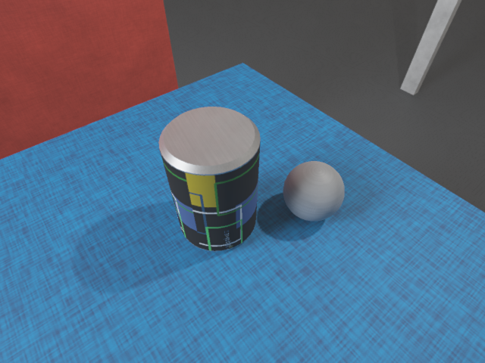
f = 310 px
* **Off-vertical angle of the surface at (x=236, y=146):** 90 deg
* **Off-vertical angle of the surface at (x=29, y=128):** 0 deg
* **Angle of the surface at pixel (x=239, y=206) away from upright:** 0 deg
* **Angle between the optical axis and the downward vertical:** 42 deg
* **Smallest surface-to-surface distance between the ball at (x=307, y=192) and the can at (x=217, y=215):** 3 cm
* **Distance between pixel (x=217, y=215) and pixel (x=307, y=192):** 8 cm
